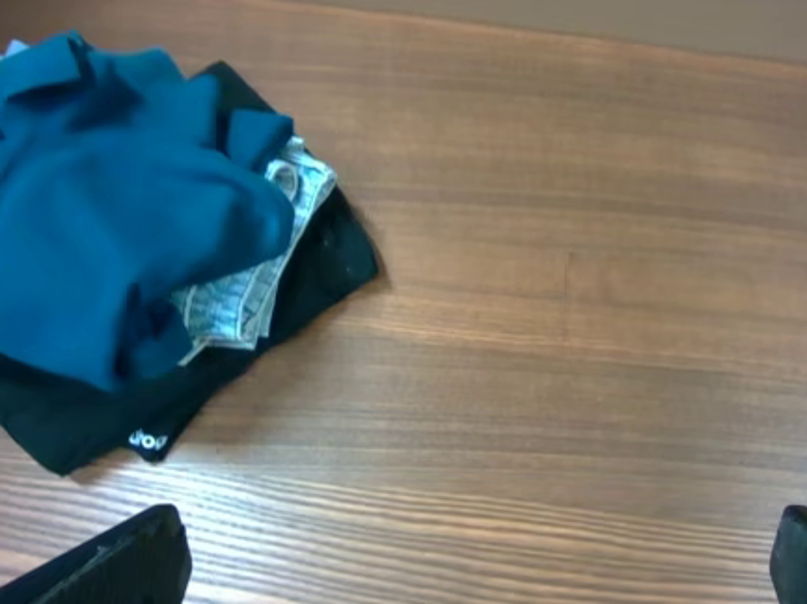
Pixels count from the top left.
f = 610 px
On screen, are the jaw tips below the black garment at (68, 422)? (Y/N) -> Y.
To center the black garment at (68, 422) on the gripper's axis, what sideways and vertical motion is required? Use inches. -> It's 10.9 in left and 6.3 in down.
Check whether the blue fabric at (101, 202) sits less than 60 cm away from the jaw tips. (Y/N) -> Y.
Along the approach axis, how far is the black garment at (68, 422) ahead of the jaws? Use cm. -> Approx. 25.5 cm.
